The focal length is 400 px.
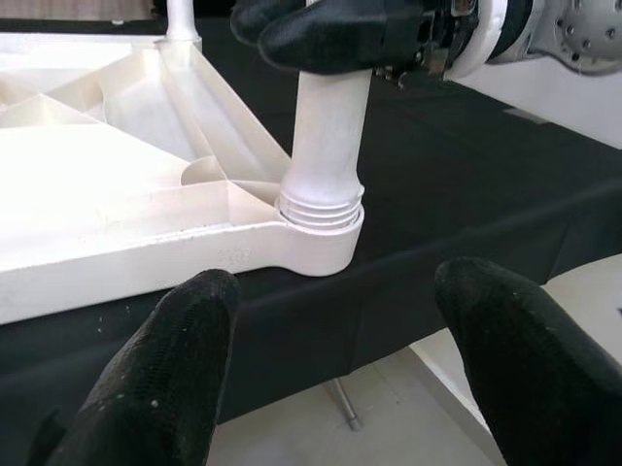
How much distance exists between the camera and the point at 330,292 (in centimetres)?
24.5

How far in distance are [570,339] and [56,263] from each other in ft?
0.68

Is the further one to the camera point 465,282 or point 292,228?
point 292,228

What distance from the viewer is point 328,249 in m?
0.23

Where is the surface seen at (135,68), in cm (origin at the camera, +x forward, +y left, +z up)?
(45.7, 20.7, 18.9)

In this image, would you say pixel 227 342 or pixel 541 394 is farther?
pixel 227 342

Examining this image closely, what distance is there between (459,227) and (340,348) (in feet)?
0.44

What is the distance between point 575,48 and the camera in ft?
0.61

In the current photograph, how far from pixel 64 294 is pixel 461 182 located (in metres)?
0.34

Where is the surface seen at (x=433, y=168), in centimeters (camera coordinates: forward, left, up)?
(40.4, -12.0, 6.4)

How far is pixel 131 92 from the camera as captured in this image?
0.43 meters

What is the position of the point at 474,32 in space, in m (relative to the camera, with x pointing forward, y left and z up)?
(0.172, -0.069, 0.086)

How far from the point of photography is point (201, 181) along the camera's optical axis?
0.897 feet

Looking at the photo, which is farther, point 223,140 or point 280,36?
point 223,140

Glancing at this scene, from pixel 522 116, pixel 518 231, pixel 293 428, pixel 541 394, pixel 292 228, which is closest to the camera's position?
pixel 541 394

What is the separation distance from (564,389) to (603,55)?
183 mm

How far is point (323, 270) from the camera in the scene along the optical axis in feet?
0.79

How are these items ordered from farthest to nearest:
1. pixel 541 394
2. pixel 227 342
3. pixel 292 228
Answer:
pixel 292 228
pixel 227 342
pixel 541 394

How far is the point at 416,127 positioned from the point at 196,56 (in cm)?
28.5

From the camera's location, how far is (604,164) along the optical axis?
47.0 cm

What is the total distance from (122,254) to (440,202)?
10.05 inches

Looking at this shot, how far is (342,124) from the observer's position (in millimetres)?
203

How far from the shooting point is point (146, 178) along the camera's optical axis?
26.7 cm
